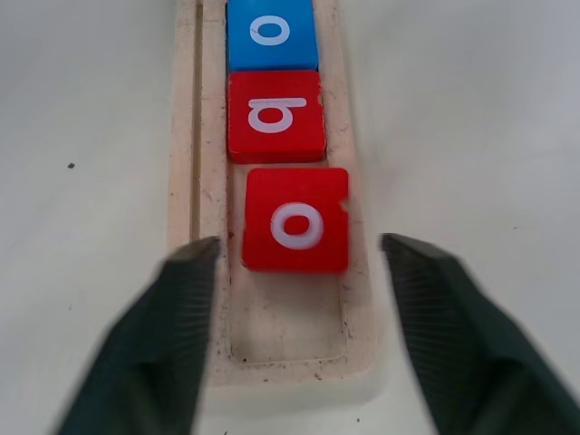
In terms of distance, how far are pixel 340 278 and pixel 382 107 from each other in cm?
7.1

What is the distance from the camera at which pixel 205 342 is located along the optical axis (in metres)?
0.088

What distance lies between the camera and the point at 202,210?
116mm

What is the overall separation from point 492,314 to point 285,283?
6.1cm

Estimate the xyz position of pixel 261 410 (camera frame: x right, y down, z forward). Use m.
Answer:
(-0.007, 0.058, 0.106)

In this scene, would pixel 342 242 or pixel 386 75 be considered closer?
pixel 342 242

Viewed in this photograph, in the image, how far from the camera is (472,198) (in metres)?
0.128

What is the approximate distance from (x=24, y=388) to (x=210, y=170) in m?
0.091

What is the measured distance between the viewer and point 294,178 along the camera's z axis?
11.1 cm

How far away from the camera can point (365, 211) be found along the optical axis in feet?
0.414

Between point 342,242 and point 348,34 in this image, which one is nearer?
point 342,242

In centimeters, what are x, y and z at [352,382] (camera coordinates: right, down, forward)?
(2.0, 5.0, 10.8)

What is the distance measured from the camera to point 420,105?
14.0 cm

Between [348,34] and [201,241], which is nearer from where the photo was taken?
[201,241]

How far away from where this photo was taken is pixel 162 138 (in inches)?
5.37

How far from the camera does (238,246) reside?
0.115 m

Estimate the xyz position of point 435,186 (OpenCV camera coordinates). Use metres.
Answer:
(0.055, -0.011, 0.130)

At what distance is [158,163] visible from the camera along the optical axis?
0.133 metres

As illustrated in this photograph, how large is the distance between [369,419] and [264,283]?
0.051 metres

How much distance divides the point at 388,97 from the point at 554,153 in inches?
2.65

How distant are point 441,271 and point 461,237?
5.8 cm
